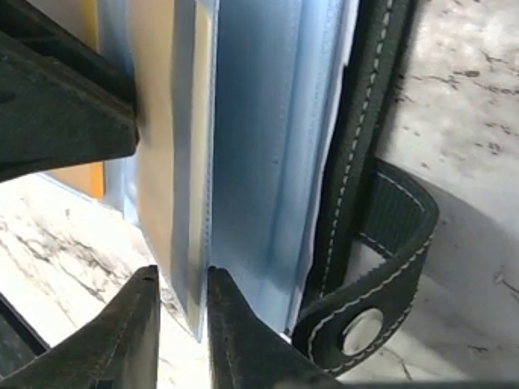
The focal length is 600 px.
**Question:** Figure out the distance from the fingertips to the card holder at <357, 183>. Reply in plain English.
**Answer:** The separation between the fingertips and the card holder at <357, 183> measures 5.0 cm.

